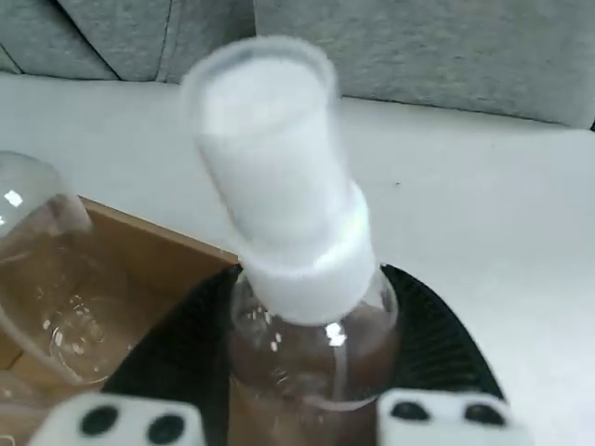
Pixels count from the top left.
- measured depth of the bottle at (321, 348): 3.6 inches.
- measured depth of the spot at (432, 425): 2.7 inches.
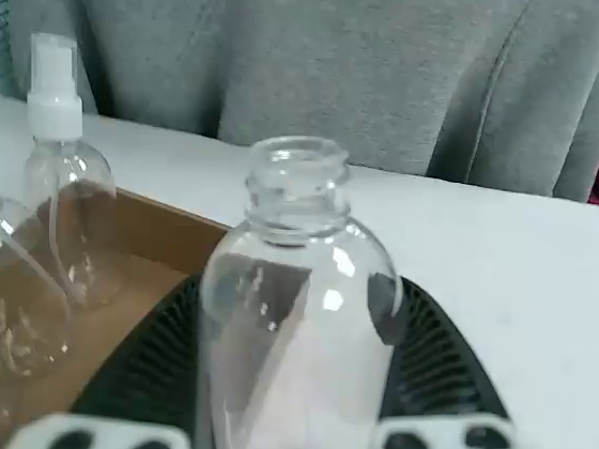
- measured depth of the spot at (546, 397): 12.2 inches.
- measured depth of the spot at (105, 340): 12.2 inches.
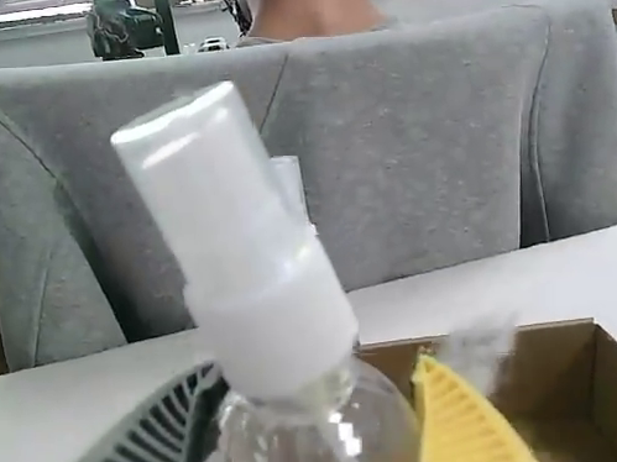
- measured depth of the spot at (115, 168): 15.7 inches.
- measured depth of the spot at (502, 121): 16.9 inches.
